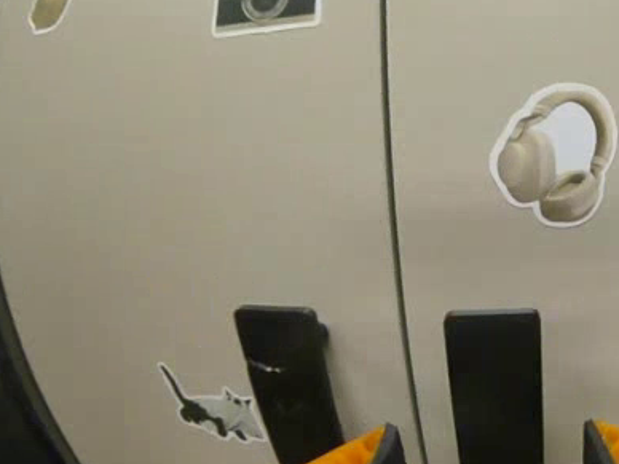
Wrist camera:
> What's the camera depth reading for the shoe cabinet at 482,21?
16.3 centimetres
> please estimate depth for point 270,19
19.2 centimetres
> depth from camera for point 512,67
16.2 centimetres
> Not the pixel distance, the real one: how far is the shoe cabinet at 482,21 from point 512,67?
2.3 centimetres
> Of point 107,396 and point 412,420, which one is farther from the camera?
point 107,396
> Report the depth value at point 181,94.
21.1 centimetres
